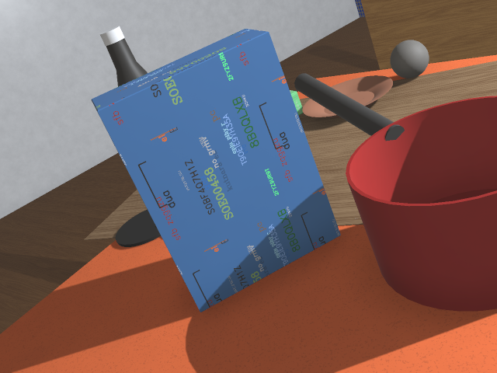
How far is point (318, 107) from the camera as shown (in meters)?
0.88

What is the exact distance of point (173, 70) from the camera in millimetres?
479

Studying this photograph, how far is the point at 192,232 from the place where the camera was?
50.8 centimetres

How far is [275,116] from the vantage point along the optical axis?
50.2cm

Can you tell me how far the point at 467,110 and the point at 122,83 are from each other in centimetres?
49.6

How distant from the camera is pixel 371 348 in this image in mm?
419

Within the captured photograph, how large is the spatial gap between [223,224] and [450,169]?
8.63 inches

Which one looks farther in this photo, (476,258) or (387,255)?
(387,255)

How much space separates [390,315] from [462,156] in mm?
176

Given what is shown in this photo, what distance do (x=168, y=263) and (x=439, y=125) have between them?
0.33 meters

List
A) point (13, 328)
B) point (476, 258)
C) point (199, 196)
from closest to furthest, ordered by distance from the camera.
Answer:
point (476, 258) → point (199, 196) → point (13, 328)

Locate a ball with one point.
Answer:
(409, 59)

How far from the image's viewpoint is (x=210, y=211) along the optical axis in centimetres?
50.8

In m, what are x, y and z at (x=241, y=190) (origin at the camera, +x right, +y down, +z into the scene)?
(-0.006, 0.004, 0.512)

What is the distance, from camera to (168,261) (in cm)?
64.7

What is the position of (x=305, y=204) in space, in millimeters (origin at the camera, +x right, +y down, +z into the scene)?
(54, 17, 539)

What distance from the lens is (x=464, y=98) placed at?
73.8 cm

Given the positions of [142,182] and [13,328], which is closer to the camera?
[142,182]
